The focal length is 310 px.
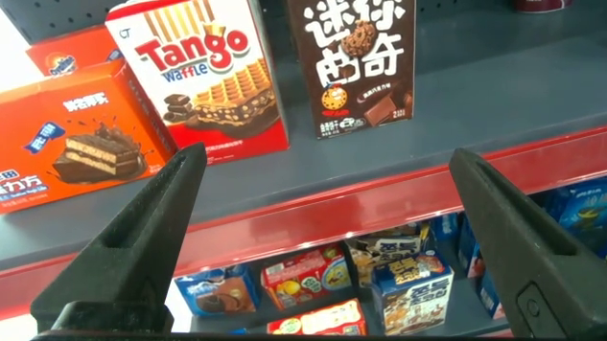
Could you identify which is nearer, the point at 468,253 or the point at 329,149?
the point at 329,149

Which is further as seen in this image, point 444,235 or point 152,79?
point 444,235

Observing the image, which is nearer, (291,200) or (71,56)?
(291,200)

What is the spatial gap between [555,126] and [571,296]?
0.230 m

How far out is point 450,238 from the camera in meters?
0.594

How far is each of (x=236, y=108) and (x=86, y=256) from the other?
0.182 metres

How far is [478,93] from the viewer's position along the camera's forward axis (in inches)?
11.48

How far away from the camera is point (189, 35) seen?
20.8cm

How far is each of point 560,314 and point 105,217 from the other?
11.31 inches

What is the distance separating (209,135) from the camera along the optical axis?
253 mm

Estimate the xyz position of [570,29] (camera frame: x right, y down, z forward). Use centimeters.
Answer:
(30.2, -16.0, 35.8)

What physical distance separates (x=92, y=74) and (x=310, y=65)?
160 mm

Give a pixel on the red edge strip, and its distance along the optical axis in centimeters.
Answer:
[381,190], 23.5 centimeters

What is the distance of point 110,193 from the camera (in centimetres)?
27.6

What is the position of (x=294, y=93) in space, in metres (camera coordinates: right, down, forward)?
(-0.009, -0.083, 0.339)

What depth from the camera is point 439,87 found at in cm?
30.9

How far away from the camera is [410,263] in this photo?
446 mm

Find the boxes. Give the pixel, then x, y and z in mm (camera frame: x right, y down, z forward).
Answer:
(203, 79), at (-71, -65, 225)

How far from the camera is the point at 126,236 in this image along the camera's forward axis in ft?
0.271
